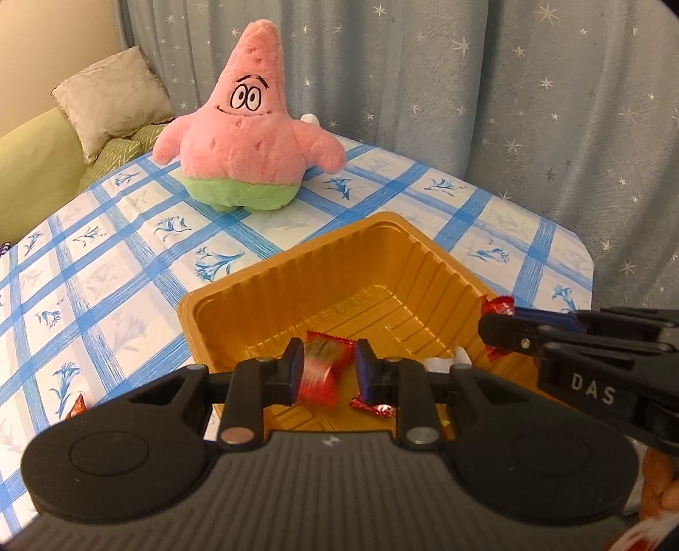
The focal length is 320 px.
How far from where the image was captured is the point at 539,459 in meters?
0.044

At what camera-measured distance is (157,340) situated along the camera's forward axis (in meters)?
0.278

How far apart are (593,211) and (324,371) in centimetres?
50.3

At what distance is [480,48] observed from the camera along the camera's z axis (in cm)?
35.0

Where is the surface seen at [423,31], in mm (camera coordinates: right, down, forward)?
(142, -361, 367)

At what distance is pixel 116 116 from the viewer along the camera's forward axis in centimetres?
89.7

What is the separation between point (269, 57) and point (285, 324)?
0.305 metres

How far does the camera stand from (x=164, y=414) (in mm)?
62

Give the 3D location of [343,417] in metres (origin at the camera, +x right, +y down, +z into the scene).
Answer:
(0.010, 0.116, 0.228)

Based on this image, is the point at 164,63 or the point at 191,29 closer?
the point at 191,29

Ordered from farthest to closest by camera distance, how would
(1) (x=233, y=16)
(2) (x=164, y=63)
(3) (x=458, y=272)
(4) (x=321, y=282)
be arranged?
(2) (x=164, y=63) → (1) (x=233, y=16) → (4) (x=321, y=282) → (3) (x=458, y=272)

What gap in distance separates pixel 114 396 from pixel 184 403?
250 mm

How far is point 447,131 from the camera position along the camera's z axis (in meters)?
0.455

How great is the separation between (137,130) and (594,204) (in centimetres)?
140.2

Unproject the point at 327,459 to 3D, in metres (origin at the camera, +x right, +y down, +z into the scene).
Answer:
(-0.001, 0.037, 0.053)

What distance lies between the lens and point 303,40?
1.807 feet

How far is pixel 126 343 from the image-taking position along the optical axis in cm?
27.3

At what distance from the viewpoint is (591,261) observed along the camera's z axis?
0.356 metres

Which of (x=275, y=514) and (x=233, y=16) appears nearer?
(x=275, y=514)

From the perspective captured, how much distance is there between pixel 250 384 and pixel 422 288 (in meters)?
0.225

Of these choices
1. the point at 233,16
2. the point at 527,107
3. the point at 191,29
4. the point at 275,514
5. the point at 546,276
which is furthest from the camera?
the point at 191,29

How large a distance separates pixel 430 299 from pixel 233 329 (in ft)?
0.576

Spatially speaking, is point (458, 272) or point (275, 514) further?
point (458, 272)
